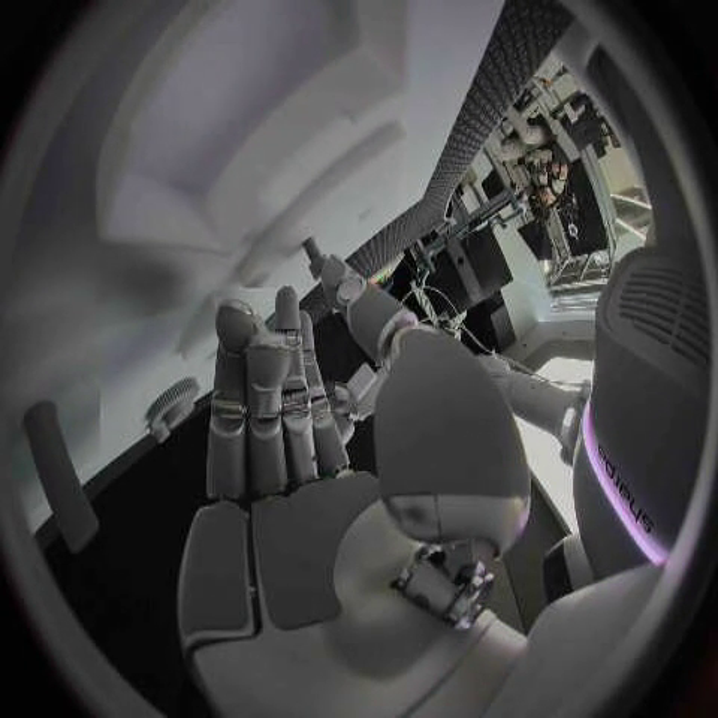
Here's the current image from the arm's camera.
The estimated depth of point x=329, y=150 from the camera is 7 centimeters.
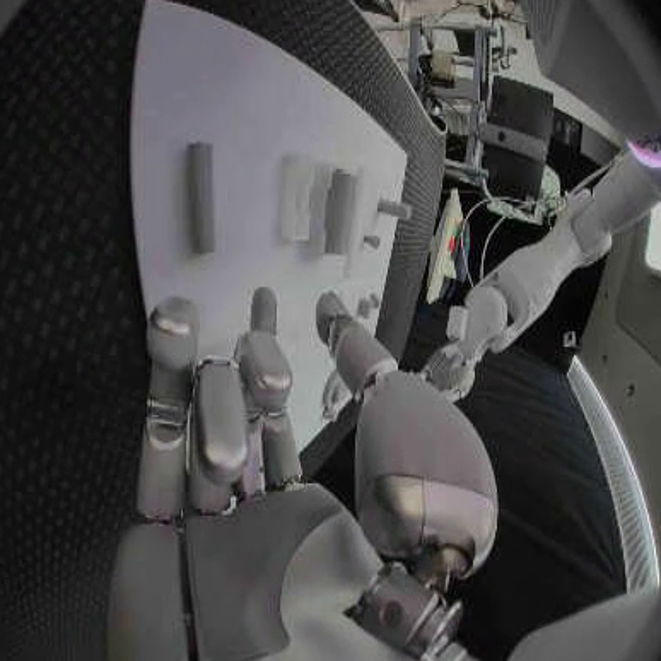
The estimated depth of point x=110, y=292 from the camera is 9 centimeters.
